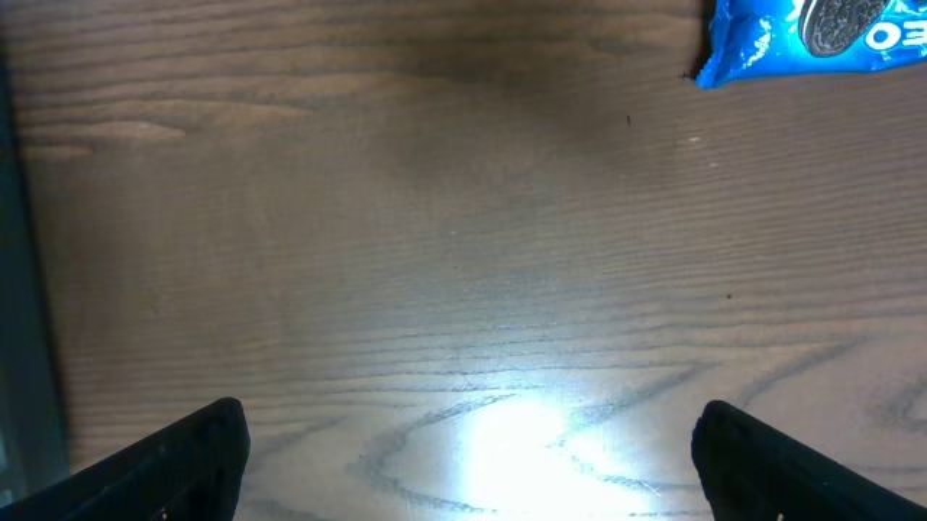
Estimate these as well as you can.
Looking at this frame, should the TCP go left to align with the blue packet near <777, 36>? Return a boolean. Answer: False
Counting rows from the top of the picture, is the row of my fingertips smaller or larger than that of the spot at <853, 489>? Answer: Smaller
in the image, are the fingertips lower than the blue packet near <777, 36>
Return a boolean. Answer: True
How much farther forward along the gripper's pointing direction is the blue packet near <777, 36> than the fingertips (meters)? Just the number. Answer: 0.193
